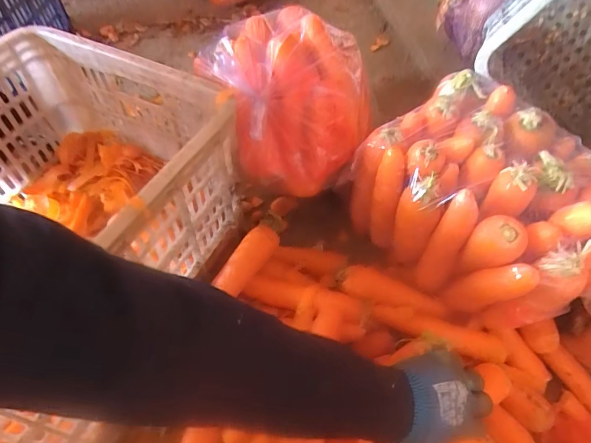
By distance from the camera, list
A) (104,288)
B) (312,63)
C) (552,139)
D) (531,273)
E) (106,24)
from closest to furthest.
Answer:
(104,288) < (531,273) < (552,139) < (312,63) < (106,24)

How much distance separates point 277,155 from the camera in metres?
0.540

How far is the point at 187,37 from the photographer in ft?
3.972

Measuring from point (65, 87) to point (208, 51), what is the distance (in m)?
0.260

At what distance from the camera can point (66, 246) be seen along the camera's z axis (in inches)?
7.94

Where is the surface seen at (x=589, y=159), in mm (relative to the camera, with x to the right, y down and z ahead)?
(371, -78, 502)

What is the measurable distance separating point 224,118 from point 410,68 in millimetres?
779

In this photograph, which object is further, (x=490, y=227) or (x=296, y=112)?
(x=296, y=112)

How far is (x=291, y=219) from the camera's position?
0.736m

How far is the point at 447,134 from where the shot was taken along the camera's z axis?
50.0 cm

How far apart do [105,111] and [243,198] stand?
0.279 metres

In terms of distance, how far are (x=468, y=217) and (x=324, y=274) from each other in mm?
264

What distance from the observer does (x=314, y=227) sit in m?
0.728

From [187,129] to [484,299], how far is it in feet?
1.553

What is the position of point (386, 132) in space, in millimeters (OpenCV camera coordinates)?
(118, -115, 516)

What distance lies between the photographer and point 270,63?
565 millimetres

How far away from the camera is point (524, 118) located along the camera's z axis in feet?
1.663

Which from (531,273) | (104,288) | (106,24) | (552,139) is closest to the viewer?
(104,288)

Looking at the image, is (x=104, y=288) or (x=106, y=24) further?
(x=106, y=24)

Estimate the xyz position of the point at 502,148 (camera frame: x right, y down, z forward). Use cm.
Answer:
(25.0, -8.8, 48.1)

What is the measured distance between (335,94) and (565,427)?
0.562m

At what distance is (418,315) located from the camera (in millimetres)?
587

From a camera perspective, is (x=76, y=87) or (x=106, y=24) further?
(x=106, y=24)
